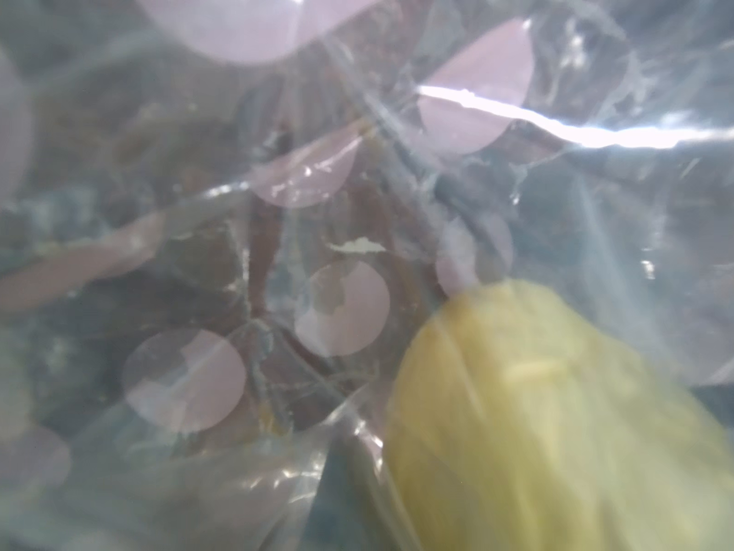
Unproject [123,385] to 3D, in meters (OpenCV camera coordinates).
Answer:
(-0.056, 0.023, 0.067)

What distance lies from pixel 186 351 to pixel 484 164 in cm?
9.0

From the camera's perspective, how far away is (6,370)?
2.22 inches

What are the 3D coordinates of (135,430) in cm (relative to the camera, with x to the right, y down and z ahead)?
(-5.6, 3.5, 7.1)

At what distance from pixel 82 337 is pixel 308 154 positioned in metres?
0.060

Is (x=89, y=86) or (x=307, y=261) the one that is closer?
(x=89, y=86)

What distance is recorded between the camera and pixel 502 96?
0.274 feet

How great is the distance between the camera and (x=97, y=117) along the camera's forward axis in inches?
2.00

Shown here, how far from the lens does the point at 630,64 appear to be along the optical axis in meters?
0.098

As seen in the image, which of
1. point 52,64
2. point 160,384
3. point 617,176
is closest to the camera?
point 52,64

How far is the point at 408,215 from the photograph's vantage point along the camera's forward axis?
84 mm

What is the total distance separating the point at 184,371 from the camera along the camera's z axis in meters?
0.072

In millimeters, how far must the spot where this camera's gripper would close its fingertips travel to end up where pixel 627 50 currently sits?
140

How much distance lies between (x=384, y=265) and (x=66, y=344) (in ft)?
0.241

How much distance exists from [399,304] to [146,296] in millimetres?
64

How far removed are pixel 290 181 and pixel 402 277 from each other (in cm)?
4.0

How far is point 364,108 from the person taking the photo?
0.228 ft

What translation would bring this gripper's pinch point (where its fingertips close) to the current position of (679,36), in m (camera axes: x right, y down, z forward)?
(0.104, -0.120, 0.008)

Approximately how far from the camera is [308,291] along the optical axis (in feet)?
0.258

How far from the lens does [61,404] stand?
0.205 feet

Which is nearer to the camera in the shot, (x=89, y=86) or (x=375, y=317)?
(x=89, y=86)

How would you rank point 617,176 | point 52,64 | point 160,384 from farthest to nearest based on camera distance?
point 617,176 → point 160,384 → point 52,64

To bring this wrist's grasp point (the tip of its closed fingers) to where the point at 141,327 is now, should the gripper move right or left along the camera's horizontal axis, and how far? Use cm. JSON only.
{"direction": "left", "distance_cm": 4.3}

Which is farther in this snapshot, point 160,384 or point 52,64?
point 160,384

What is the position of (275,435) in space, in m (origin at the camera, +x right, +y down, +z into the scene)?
(-0.027, 0.044, 0.089)
